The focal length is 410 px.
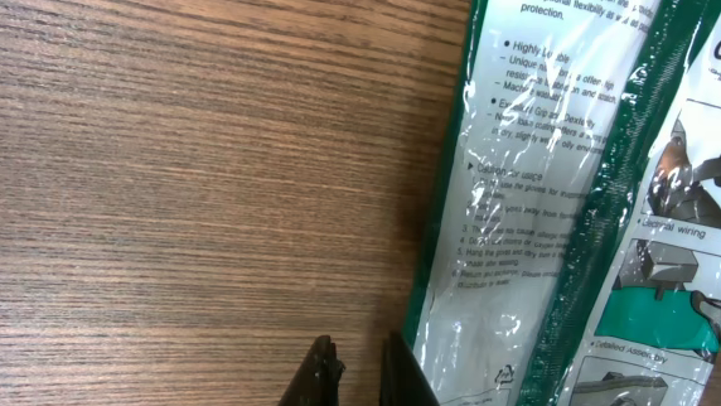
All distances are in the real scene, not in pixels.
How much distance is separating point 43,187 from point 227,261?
51 millimetres

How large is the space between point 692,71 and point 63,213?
18.7 centimetres

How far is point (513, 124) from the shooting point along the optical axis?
0.380 ft

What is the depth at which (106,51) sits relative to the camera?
0.338 feet

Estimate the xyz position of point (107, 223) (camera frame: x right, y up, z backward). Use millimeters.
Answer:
(-71, -6, -113)

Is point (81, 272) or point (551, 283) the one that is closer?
point (81, 272)

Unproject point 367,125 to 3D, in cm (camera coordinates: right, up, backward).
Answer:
(0.2, 2.3, -12.2)

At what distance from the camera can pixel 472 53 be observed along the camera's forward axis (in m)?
0.111

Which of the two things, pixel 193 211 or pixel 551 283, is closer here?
pixel 193 211

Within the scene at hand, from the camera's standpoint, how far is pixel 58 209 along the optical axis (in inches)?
4.31

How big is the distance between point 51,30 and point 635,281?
192 mm

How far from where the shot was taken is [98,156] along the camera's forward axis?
10.8 centimetres

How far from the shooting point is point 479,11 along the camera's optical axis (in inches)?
4.32

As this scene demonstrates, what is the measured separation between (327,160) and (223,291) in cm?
5.1

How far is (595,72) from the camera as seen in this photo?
0.118 meters

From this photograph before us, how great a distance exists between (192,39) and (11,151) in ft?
0.178

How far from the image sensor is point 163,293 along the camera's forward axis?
12.1 centimetres

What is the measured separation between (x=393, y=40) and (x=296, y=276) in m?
0.076

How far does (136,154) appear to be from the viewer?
0.110 metres

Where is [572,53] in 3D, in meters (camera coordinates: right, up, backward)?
(0.059, 0.042, -0.115)
